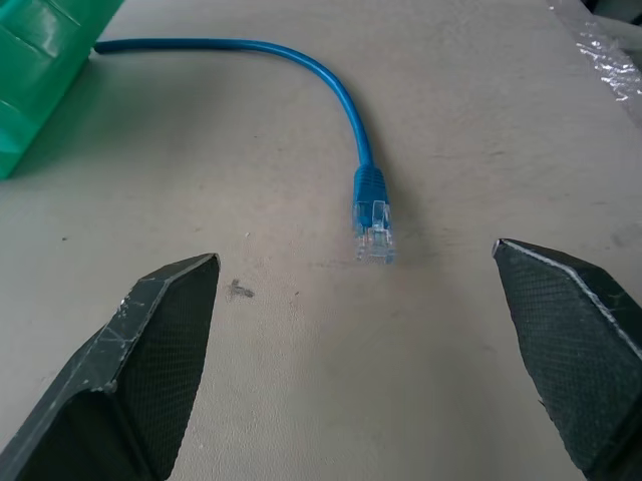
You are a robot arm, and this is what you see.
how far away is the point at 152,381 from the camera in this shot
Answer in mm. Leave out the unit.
65
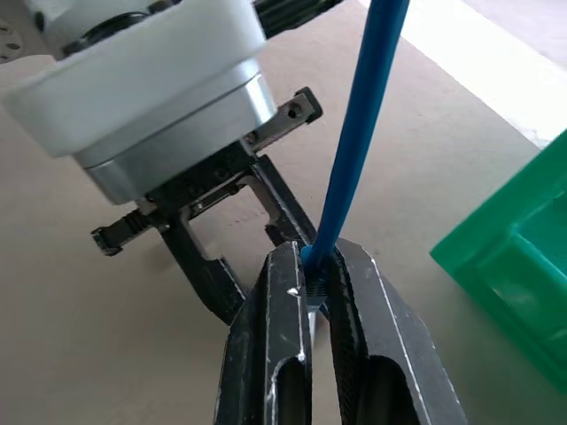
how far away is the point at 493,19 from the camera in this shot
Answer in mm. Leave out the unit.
235
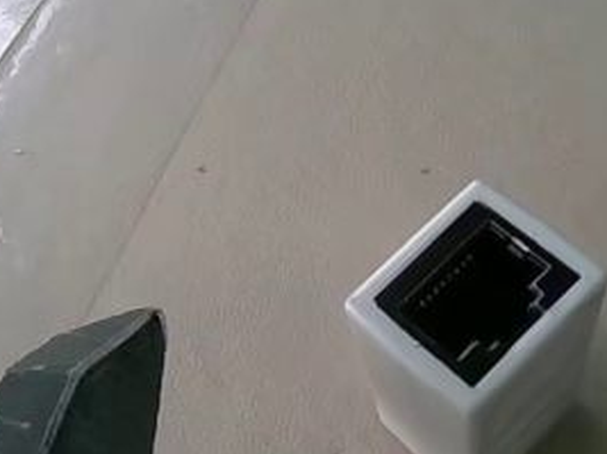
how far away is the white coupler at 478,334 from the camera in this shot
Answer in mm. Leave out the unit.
98
